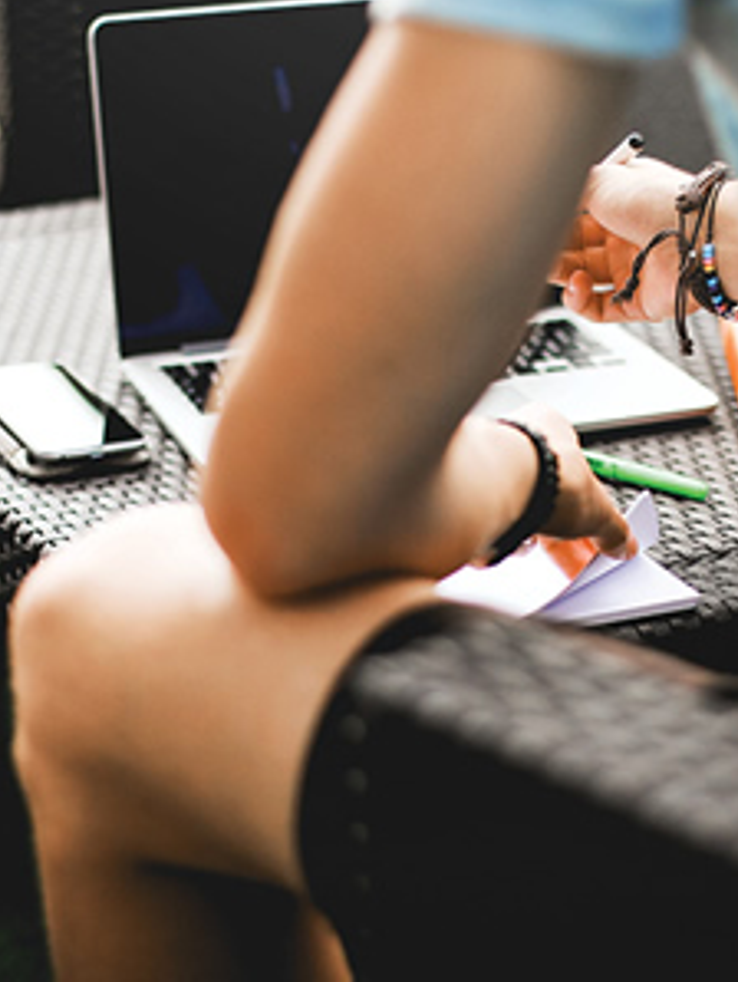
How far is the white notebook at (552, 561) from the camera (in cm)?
215.6
